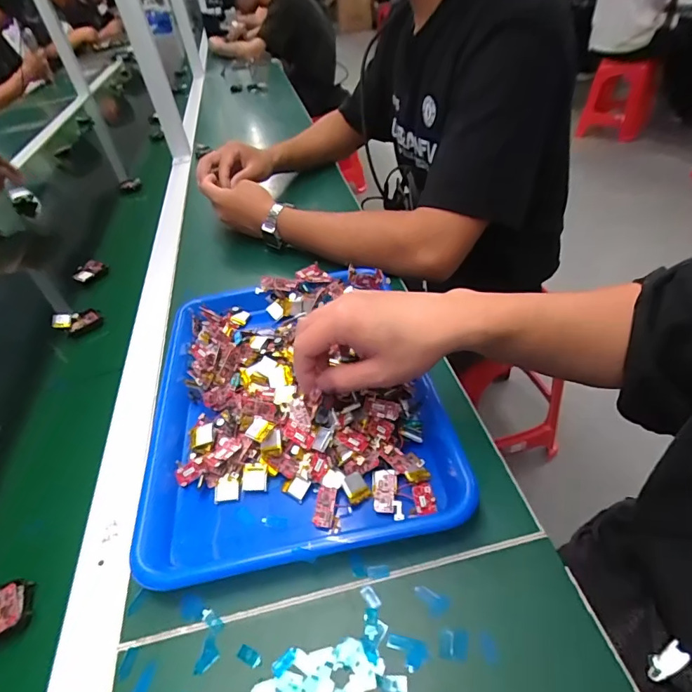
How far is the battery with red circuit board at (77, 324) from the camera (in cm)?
56.8
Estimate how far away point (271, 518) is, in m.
0.404
